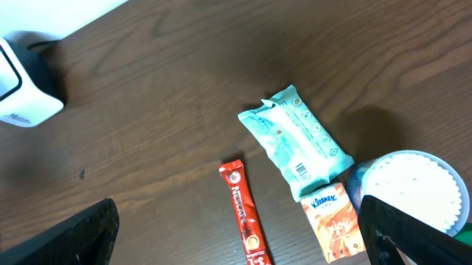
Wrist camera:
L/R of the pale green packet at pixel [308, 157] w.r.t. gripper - right
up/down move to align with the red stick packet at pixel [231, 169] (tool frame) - down: 0.11 m
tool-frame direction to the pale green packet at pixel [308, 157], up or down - down
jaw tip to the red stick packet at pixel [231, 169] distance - 0.23 m
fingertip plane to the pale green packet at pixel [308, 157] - 0.18 m
